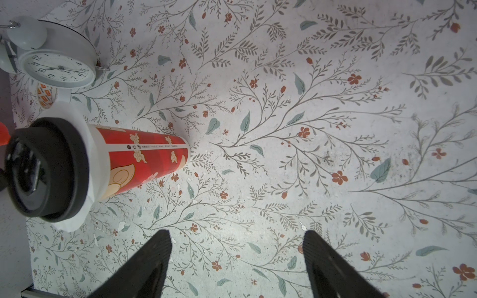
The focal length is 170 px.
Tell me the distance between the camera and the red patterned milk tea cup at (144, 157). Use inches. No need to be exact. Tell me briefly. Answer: 8 inches, roughly.
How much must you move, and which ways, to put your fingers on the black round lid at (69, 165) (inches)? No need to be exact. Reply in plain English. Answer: Estimate: 6 inches to the left, 0 inches up and 2 inches forward.
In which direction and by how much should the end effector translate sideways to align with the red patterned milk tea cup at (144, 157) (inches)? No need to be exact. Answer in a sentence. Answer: That's 5 inches to the left.
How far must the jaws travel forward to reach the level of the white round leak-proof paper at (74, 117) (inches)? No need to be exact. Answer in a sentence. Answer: That'd be 3 inches.
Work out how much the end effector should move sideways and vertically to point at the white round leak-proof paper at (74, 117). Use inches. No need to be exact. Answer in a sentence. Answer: 6 inches to the left and 2 inches up should do it.
